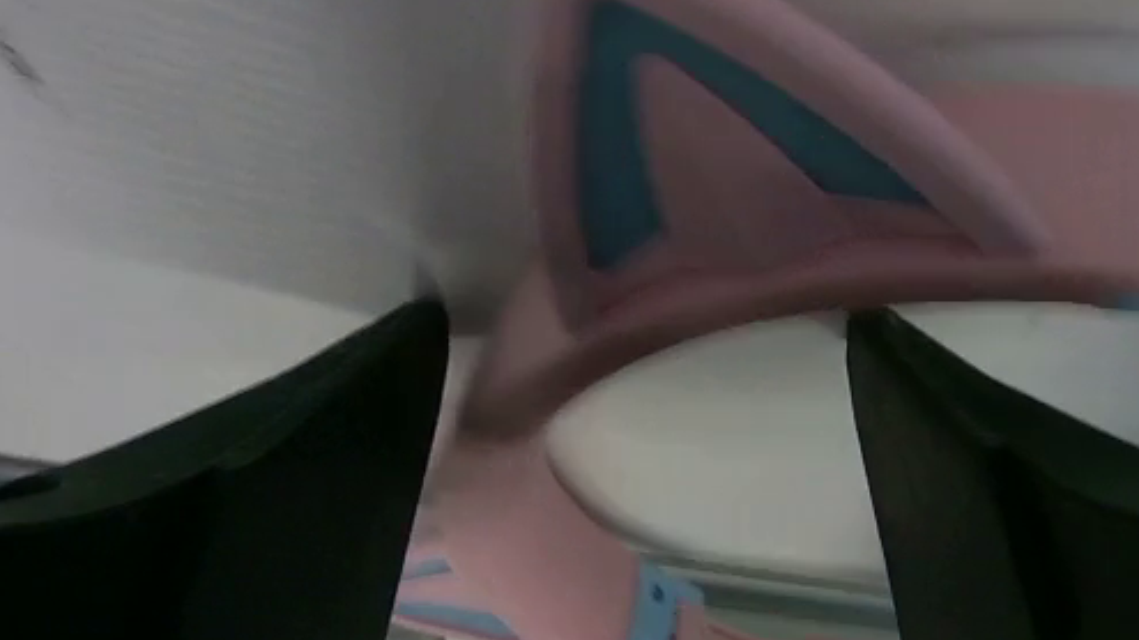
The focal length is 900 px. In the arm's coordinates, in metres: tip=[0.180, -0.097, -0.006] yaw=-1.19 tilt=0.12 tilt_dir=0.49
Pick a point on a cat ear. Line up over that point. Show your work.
Cat ear: pixel (677, 164)
Spot straight below the gripper: (647, 316)
Error right in the picture ≈ 0.005 m
Error up in the picture ≈ 0.051 m
Picture right, in the arm's axes = (cos(yaw), sin(yaw)) = (cos(-1.19), sin(-1.19)) = (0.372, -0.928)
Picture up, in the arm's axes = (-sin(yaw), cos(yaw)) = (0.928, 0.372)
Move = error right · picture right + error up · picture up = 0.005 · (0.372, -0.928) + 0.051 · (0.928, 0.372) = (0.049, 0.014) m
Goal = tip + move = (0.180, -0.097) + (0.049, 0.014) = (0.229, -0.083) m
Length of the move = √(0.049² + 0.014²) = 0.051 m
Already lined up (within 0.02 m)? 0.051 ≥ 0.02, so no
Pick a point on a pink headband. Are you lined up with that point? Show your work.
Pink headband: pixel (1135, 201)
Spot straight below the gripper: (647, 316)
Error right in the picture ≈ 0.056 m
Error up in the picture ≈ 0.050 m
Picture right, in the arm's axes = (cos(yaw), sin(yaw)) = (cos(-1.19), sin(-1.19)) = (0.372, -0.928)
Picture up, in the arm's axes = (-sin(yaw), cos(yaw)) = (0.928, 0.372)
Move = error right · picture right + error up · picture up = 0.056 · (0.372, -0.928) + 0.050 · (0.928, 0.372) = (0.067, -0.033) m
Goal = tip + move = (0.180, -0.097) + (0.067, -0.033) = (0.247, -0.130) m
Length of the move = √(0.067² + (-0.033)²) = 0.075 m
Lined up (within 0.02 m)? 0.075 ≥ 0.02, so no
